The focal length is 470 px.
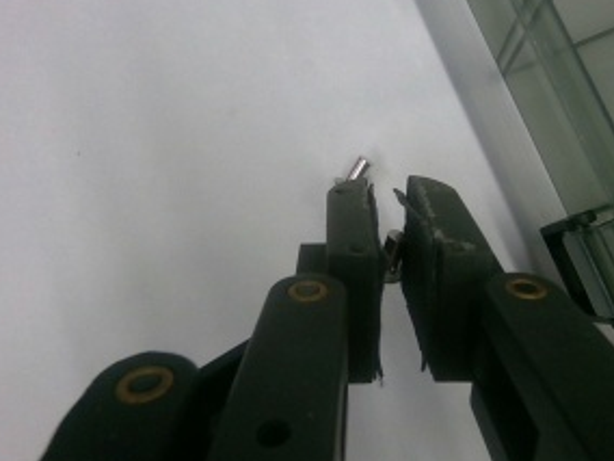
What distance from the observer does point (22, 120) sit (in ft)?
0.512

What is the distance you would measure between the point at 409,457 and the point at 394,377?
0.071 feet

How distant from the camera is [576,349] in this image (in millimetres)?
58

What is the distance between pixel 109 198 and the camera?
14.9 cm

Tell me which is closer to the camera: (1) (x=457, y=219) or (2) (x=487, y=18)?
(1) (x=457, y=219)

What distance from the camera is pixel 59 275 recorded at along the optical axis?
0.490 feet

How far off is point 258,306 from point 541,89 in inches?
3.70

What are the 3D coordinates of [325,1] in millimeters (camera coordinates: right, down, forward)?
(6, -69, 141)

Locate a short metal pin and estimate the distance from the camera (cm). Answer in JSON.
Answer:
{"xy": [357, 167], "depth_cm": 13.4}

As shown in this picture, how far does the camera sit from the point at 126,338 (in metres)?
0.144

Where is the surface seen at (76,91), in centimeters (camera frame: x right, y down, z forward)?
(-7.1, -4.3, 15.4)

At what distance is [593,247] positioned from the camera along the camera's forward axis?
9.6 centimetres

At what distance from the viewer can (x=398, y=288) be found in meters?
0.129

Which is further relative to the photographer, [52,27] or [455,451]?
[52,27]

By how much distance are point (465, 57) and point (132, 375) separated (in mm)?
119

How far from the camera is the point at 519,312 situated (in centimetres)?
6.6

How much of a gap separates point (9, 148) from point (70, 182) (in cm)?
2.4

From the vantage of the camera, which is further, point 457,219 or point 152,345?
point 152,345
